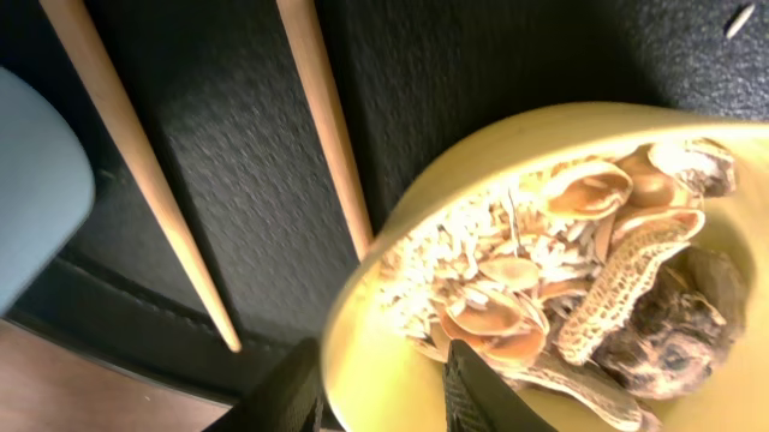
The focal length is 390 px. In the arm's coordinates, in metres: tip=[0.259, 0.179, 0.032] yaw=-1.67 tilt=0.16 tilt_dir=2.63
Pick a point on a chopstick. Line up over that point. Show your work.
Chopstick: at (70, 25)
Where the gripper would land: (384, 306)
Offset right in the picture ≈ -0.075 m
Offset up in the picture ≈ 0.069 m
Picture right, in the arm's axes = (cos(yaw), sin(yaw)) = (cos(-1.67), sin(-1.67)) = (-0.099, -0.995)
Picture up, in the arm's axes = (-sin(yaw), cos(yaw)) = (0.995, -0.099)
Move = offset right × picture right + offset up × picture up = -0.075 × (-0.099, -0.995) + 0.069 × (0.995, -0.099) = (0.076, 0.068) m
Goal = tip + move = (0.259, 0.179) + (0.076, 0.068) = (0.335, 0.247) m
Distance to move = √(0.076² + 0.068²) = 0.102 m
Lined up already (within 0.02 m)? 0.102 ≥ 0.02, so no
